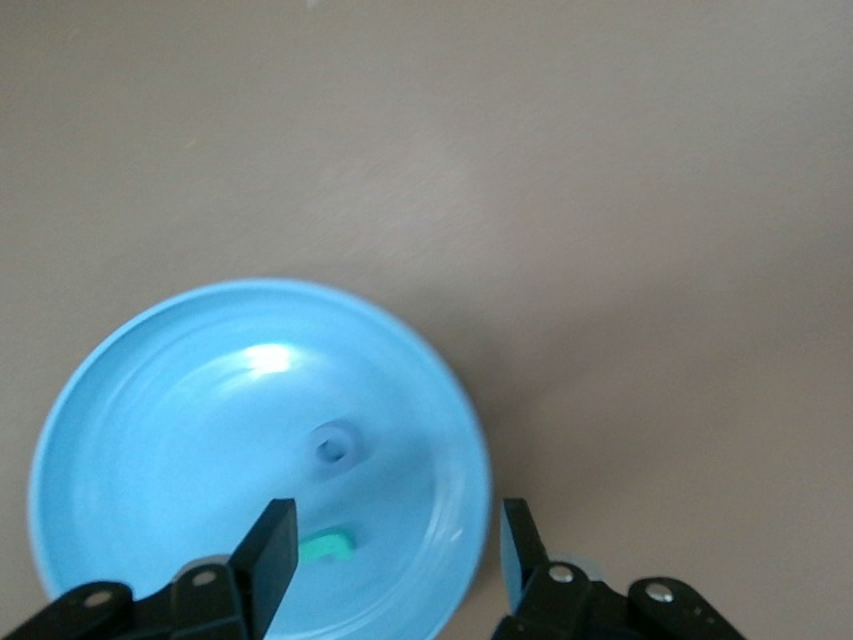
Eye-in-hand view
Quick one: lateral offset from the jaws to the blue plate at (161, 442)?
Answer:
11.5 cm to the left
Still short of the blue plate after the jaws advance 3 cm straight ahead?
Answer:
yes
